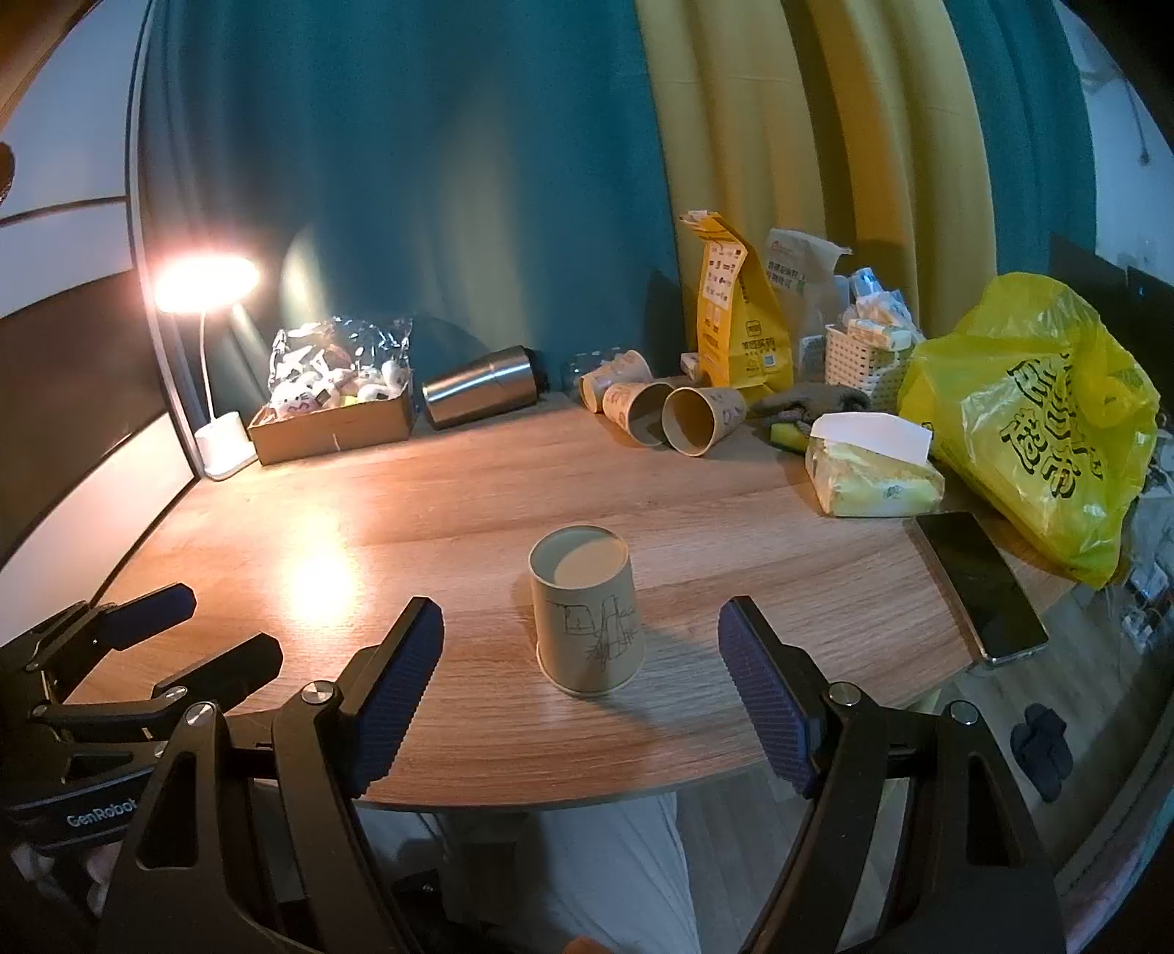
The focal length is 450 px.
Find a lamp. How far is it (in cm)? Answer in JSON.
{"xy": [226, 448], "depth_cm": 55.2}
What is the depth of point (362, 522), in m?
0.427
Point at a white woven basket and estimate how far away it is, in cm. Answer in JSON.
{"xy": [870, 369], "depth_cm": 42.9}
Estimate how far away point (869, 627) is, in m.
0.255
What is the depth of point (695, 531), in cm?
37.3
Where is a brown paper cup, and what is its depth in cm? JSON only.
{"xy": [580, 568], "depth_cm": 23.5}
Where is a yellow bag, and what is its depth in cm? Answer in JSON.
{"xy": [743, 343], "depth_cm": 50.8}
